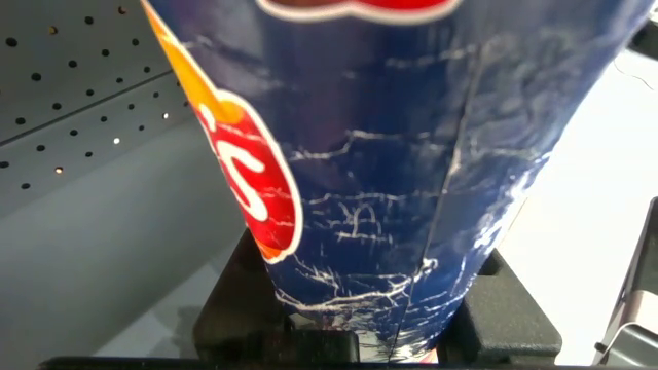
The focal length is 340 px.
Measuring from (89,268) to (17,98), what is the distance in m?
0.129

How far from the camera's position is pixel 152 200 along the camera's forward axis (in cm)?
26.5

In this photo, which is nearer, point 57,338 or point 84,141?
point 57,338

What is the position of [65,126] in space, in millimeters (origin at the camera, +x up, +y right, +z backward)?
(51, -207, -263)

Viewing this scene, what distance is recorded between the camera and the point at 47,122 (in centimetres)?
25.3

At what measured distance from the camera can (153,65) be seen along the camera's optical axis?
0.956 ft

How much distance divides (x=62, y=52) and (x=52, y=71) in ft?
0.049

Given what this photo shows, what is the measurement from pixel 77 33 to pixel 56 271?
0.166 m

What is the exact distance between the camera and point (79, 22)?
23.6 cm

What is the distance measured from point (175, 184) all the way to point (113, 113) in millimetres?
83

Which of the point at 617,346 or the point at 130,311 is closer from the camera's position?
the point at 130,311

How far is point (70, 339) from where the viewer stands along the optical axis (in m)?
0.195

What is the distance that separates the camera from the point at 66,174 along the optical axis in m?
0.275

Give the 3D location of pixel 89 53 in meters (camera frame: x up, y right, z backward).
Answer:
(0.103, -0.178, -0.250)

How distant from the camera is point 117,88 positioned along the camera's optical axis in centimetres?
27.8

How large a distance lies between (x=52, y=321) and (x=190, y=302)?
0.255 feet

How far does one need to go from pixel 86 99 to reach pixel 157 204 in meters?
0.101

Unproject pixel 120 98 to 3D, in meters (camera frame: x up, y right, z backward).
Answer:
(0.080, -0.176, -0.284)

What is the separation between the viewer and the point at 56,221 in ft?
0.800

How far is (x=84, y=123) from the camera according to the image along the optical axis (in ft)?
0.894
